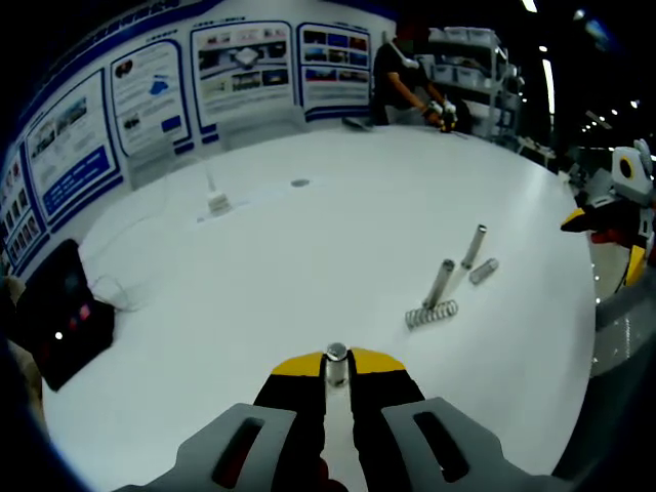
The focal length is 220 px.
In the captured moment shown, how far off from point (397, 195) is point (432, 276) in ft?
0.663

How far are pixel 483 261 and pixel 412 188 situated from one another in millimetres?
223

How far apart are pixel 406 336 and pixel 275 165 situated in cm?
53.4

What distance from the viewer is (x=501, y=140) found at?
2.022 metres

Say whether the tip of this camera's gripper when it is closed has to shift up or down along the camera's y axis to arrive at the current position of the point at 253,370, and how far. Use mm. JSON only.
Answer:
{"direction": "down", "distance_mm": 41}

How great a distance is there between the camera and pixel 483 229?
19.9 centimetres

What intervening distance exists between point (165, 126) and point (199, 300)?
194.6 cm

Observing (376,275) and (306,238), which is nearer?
(376,275)

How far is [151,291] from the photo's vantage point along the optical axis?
0.706 ft

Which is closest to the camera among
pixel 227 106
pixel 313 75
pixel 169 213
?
pixel 169 213

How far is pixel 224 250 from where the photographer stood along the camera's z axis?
0.900ft

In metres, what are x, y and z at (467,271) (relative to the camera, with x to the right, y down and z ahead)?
(0.168, 0.024, 0.230)

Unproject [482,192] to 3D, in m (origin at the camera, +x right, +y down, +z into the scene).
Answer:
(0.356, -0.139, 0.410)

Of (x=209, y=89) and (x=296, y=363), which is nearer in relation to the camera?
(x=296, y=363)

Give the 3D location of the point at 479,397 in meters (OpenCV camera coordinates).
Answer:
(0.123, 0.121, 0.118)

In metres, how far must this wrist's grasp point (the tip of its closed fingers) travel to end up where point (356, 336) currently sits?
0.068

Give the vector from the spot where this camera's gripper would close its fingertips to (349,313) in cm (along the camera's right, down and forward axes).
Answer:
(1.3, -0.1, 8.3)

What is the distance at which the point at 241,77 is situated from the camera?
1.341 meters

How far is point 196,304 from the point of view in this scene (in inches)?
8.06

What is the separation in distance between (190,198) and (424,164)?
62.4 centimetres

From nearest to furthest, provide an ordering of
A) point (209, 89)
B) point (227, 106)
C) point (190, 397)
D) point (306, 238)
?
point (190, 397) < point (306, 238) < point (209, 89) < point (227, 106)

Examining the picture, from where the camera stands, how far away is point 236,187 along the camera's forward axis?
0.448m

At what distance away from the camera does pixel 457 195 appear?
1.277 feet

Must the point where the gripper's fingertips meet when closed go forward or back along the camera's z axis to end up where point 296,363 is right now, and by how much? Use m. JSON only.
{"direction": "back", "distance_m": 0.024}

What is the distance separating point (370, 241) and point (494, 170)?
0.663 m

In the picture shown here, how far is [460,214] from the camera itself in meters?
0.329

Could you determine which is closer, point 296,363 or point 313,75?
point 296,363
